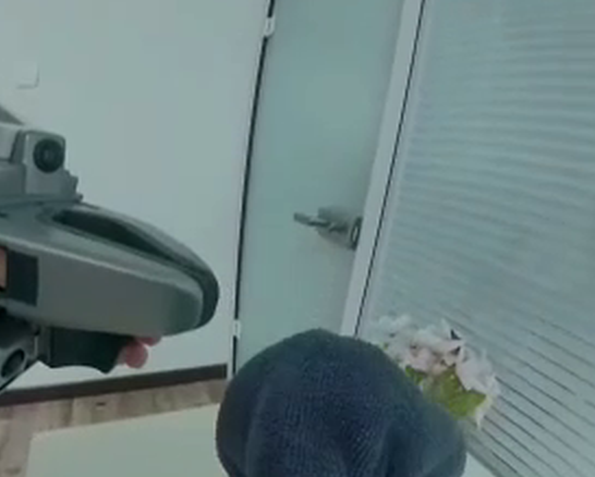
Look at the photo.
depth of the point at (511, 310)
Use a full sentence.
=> Seen from the camera, the point at (511, 310) lies at a depth of 412 millimetres.
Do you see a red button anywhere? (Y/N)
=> N
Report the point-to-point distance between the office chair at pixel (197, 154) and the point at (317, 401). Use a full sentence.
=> I can't tell, because I don't see any office chair.
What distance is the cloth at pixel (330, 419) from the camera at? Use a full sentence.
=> The cloth at pixel (330, 419) has a depth from the camera of 63 millimetres.
